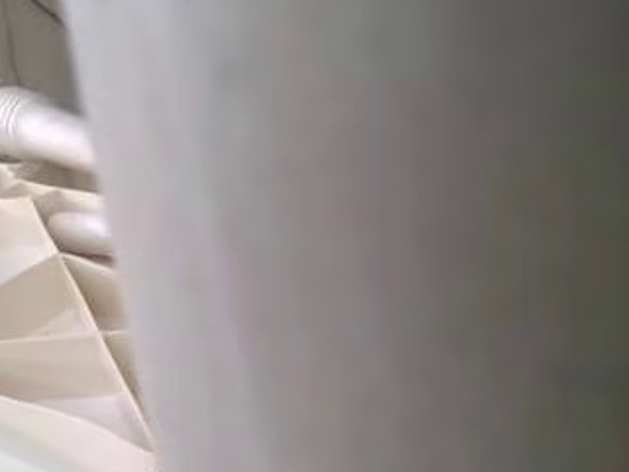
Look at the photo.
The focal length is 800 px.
Q: how far the surface at x=435, y=104 from the leg @ x=520, y=277
A: 1.1 centimetres
Q: From the camera, how far is the leg @ x=520, y=277?
A: 4.6 centimetres
Q: In this picture, how far from the camera is the surface at x=263, y=314?
A: 5.2 centimetres
Q: 8 centimetres — is the surface at x=316, y=65 closer than that to the camera? Return a boolean.
A: true
Q: Give me the depth of the surface at x=467, y=118.
A: 4.4 centimetres
Q: Given 3.4 centimetres, is the surface at x=367, y=331 nearer the camera than that? Return a boolean.
A: false
Q: What's the z-distance of the surface at x=267, y=0 from the camera?
A: 4.7 centimetres
Q: Estimate the true distance between the surface at x=267, y=0 and the surface at x=263, y=314.
A: 1.9 centimetres
